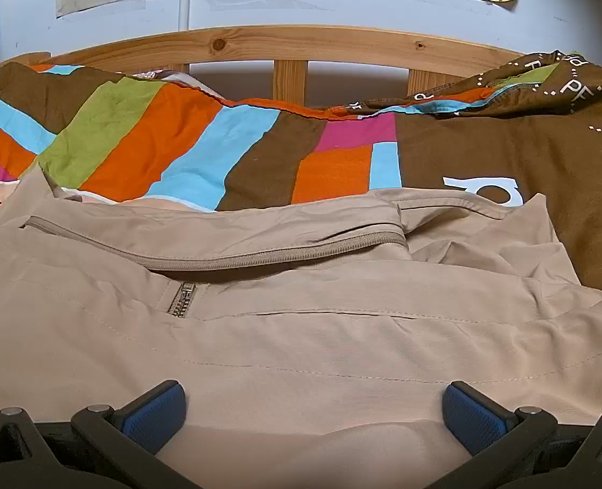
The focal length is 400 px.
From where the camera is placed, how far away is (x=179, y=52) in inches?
21.77

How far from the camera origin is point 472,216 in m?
0.261

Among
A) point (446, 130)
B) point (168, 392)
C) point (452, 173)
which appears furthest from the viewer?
point (446, 130)

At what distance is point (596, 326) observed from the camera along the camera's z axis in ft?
0.454

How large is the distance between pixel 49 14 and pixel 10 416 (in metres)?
0.890

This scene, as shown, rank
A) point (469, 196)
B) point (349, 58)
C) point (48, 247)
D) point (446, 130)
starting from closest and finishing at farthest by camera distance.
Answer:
point (48, 247) < point (469, 196) < point (446, 130) < point (349, 58)

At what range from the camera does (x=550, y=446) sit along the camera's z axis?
0.222 ft

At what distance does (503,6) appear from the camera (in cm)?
49.1

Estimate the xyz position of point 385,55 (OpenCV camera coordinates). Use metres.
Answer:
(0.115, -0.269, 0.506)

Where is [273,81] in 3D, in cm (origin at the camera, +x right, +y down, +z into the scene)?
(-4.2, -24.1, 55.2)

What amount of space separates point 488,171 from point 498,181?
0.019 metres

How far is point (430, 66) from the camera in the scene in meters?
0.497

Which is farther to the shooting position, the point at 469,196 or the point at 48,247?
the point at 469,196

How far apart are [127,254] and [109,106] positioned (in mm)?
344

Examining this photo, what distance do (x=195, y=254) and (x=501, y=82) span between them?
438mm

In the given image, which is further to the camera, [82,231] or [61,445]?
[82,231]

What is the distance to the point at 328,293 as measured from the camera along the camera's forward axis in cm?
18.1

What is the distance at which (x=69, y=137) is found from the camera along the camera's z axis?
0.419 meters

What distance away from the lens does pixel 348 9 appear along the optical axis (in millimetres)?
548

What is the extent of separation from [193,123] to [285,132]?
0.125 m

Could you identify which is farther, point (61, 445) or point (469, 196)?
point (469, 196)

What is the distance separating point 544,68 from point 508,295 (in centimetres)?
40.3

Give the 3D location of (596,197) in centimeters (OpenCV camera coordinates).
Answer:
(24.4, -4.7, 26.4)
